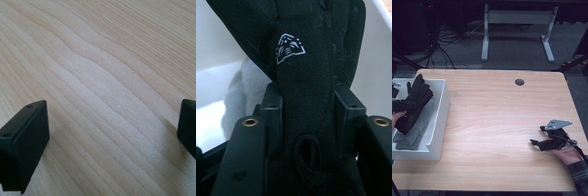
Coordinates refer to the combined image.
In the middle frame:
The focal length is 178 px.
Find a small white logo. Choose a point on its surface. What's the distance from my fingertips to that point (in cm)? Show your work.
Where the fingertips would meet: pixel (309, 101), depth ≈ 11.2 cm
Small white logo: pixel (290, 47), depth ≈ 9.7 cm
Ahead = object depth - fingertip depth = 9.7 - 11.2 = -1.5 cm
Right of the fingertips ≈ -1.1 cm
Down from the fingertips ≈ -2.9 cm
Total distance = sqrt(ahead^2 + right^2 + down^2) = sqrt((-1.5)^2 + (-1.1)^2 + (-2.9)^2) = 3.4 cm
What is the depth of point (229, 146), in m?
0.061
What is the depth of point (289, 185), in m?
0.081
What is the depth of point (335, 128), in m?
0.089
